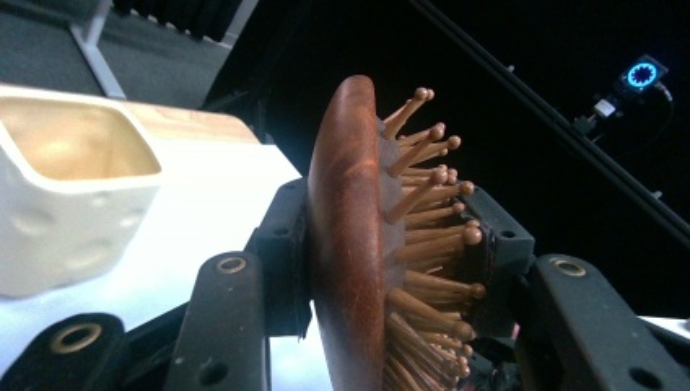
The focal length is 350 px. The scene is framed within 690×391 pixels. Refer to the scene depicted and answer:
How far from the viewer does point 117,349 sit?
0.055 meters

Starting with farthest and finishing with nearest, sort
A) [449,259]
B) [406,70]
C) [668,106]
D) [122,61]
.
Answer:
1. [122,61]
2. [406,70]
3. [668,106]
4. [449,259]

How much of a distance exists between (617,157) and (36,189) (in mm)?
1137

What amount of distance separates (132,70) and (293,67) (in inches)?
29.99

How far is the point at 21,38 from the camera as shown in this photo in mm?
1283

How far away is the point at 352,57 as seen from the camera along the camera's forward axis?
127.7 cm

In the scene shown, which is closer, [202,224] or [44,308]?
[44,308]

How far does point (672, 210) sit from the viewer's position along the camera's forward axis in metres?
0.851

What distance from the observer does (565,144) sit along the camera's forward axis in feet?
3.112

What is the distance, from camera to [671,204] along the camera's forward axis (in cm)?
86.0

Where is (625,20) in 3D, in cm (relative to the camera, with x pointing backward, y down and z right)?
(-86.3, -43.2, 69.0)

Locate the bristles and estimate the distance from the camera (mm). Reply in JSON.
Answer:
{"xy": [423, 237], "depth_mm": 91}

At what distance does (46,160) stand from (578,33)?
3.721 feet

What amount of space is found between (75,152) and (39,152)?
0.020m

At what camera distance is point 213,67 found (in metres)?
2.108

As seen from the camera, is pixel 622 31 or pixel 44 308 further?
pixel 622 31

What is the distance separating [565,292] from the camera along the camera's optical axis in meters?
0.064

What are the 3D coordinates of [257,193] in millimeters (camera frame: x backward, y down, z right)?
(-480, -4, -119)
